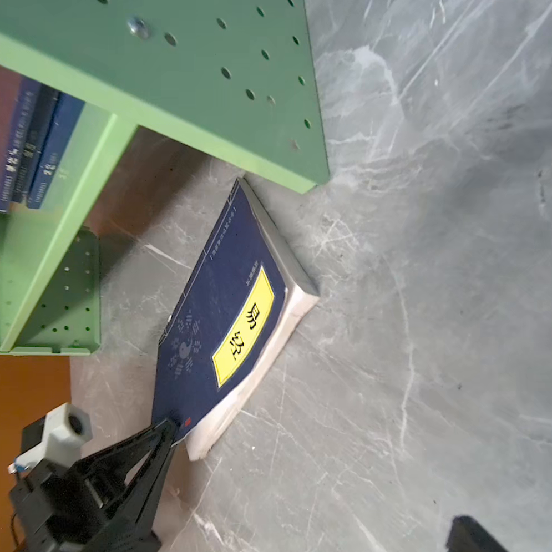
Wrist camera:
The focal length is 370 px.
Scanning the image from left to right, would you reach the navy book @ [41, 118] after or before the gripper? Before
If the navy book gets towed away from the middle of the image, which side goes first, right or left? Left
